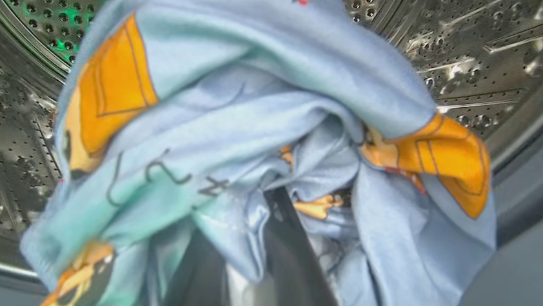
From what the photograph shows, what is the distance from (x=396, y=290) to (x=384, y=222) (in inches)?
0.71

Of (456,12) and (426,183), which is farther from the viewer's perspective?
(456,12)

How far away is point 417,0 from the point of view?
1.108ft

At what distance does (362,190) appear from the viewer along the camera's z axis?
0.087m

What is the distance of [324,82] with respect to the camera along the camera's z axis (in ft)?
0.234

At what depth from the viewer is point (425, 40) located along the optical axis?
0.334m

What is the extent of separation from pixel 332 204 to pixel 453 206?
3.3cm

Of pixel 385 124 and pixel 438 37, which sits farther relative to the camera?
pixel 438 37

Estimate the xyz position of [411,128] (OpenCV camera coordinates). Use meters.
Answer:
(0.032, -0.006, 0.074)

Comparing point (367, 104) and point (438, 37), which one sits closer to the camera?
point (367, 104)

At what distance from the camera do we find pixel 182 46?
0.069m

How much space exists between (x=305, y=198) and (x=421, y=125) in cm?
3.5

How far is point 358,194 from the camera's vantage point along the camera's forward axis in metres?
0.087

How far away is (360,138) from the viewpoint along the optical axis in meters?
0.082

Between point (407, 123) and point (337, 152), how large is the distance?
19mm

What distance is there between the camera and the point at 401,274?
0.088 meters

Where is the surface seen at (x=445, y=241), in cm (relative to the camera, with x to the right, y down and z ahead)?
(5.1, 2.6, 9.5)

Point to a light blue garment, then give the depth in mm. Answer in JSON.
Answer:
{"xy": [259, 113], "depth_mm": 71}
